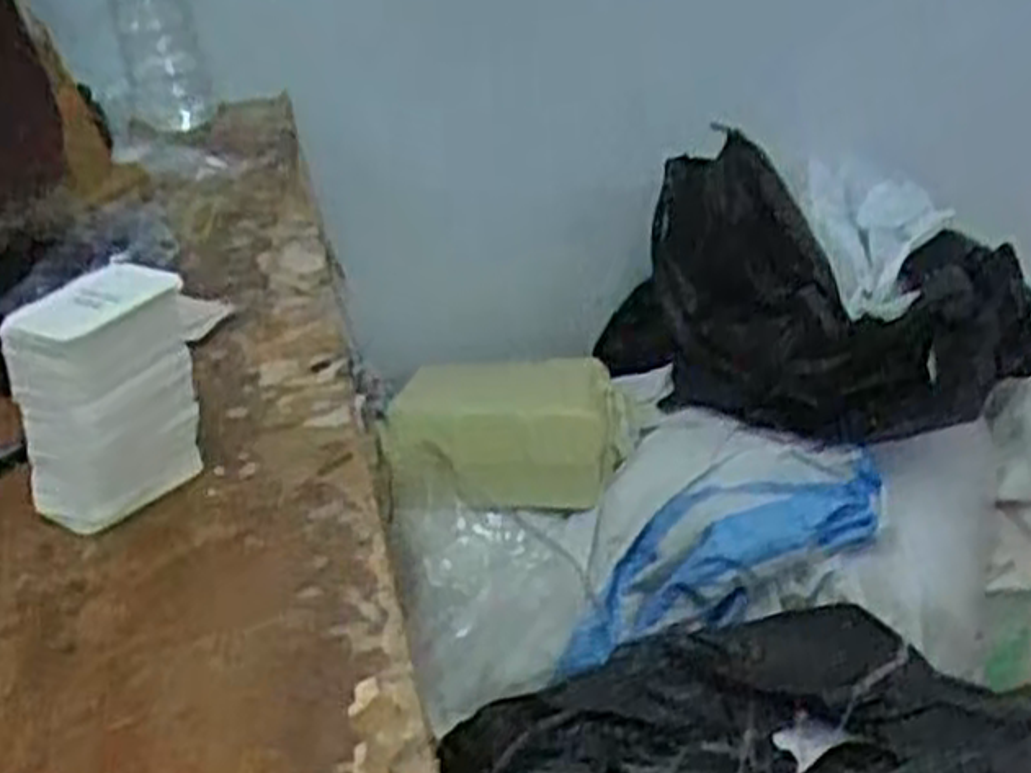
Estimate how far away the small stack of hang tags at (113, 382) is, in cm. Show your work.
Opposite edges: (84, 275), (131, 515)
Real span ≈ 11.9 cm
Span in pixels = √((131 − 84)² + (515 − 275)²) = 245 px
Focal length ≈ 1250 px
Depth = focal length × real span / span in pixels = 1250 × 11.9 / 245 = 60.7 cm
